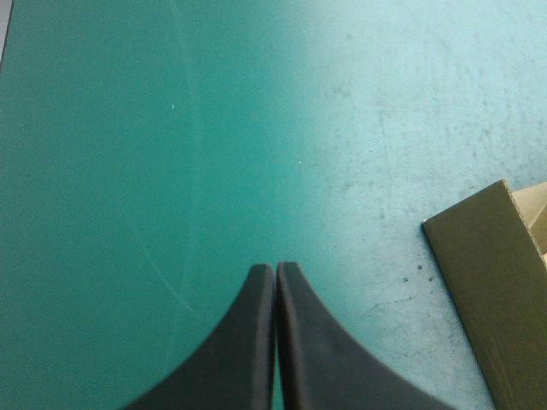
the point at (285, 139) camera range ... 13 in
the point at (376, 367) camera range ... 3 in
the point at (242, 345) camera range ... 3 in
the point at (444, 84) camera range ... 13 in
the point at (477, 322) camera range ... 11 in
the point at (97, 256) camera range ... 13 in
